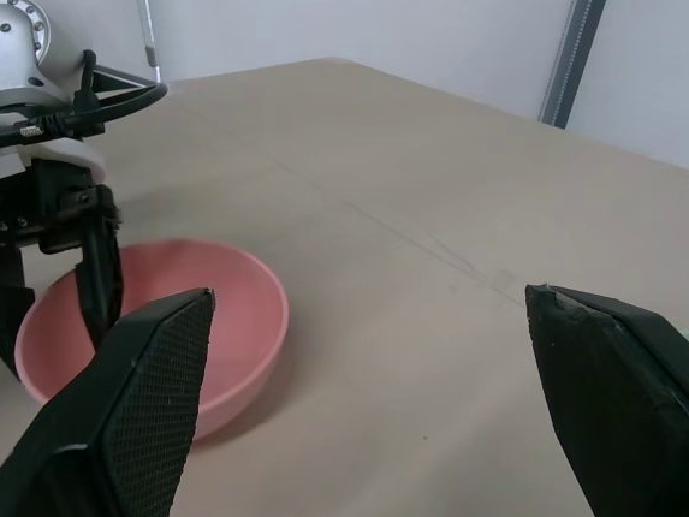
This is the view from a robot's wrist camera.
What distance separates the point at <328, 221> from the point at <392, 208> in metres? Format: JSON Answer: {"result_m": 0.065}
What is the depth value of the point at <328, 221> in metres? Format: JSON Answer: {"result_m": 0.411}
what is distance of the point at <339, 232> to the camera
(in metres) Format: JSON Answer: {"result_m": 0.399}
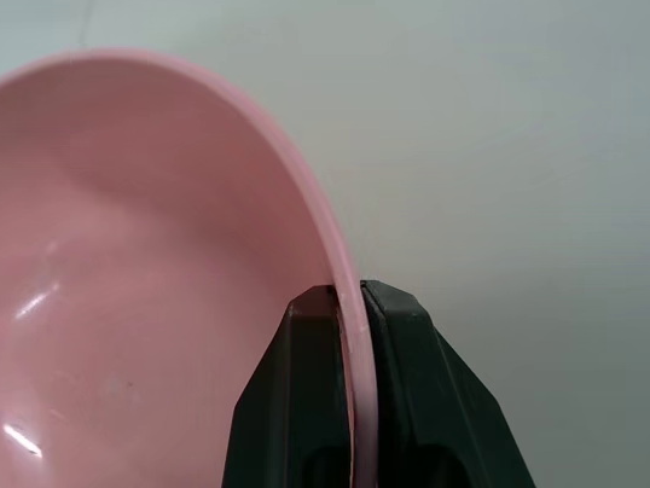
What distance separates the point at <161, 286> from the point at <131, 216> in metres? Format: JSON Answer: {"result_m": 0.021}
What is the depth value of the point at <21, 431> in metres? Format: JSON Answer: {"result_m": 0.135}
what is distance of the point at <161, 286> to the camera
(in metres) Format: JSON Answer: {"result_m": 0.129}
